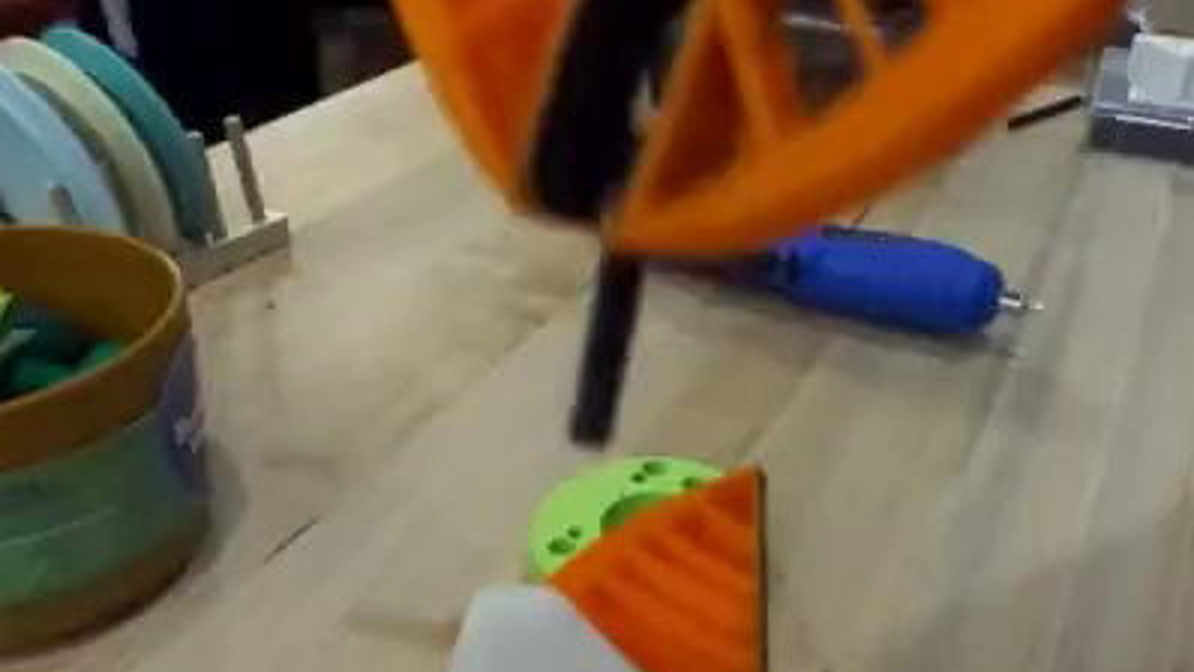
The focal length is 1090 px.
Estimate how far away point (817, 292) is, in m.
0.569
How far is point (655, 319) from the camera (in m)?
0.572
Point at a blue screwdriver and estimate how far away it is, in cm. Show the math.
Position in the image: (898, 280)
Opposite edges: (870, 323), (887, 232)
Apparent span = √((887 − 870)² + (323 − 232)²) = 93 px
Physical span ≈ 4.7 cm
Depth = focal length × physical span / apparent span = 1090 × 4.7 / 93 = 55.1 cm
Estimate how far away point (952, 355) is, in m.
0.560
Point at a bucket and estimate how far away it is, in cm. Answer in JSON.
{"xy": [4, 517], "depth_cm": 32.9}
